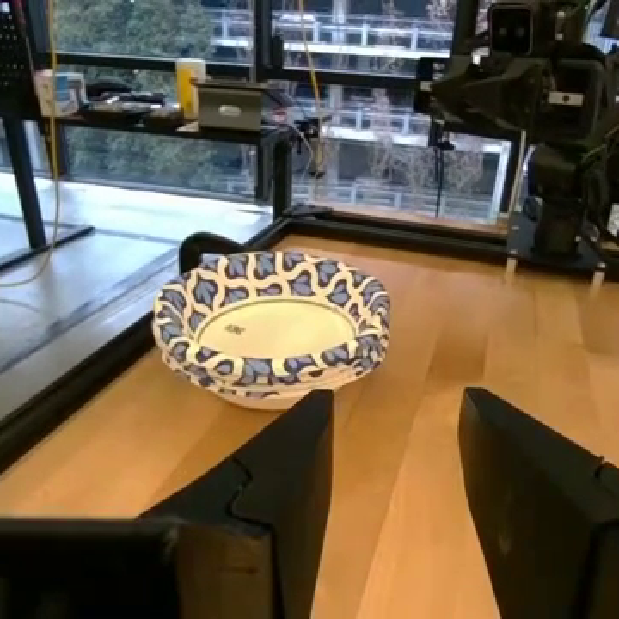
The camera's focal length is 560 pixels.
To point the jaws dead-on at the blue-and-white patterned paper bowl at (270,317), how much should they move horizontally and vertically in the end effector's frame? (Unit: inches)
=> 3.2 in left, 4.7 in down
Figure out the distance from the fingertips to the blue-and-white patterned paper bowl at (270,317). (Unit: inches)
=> approx 15.9 in
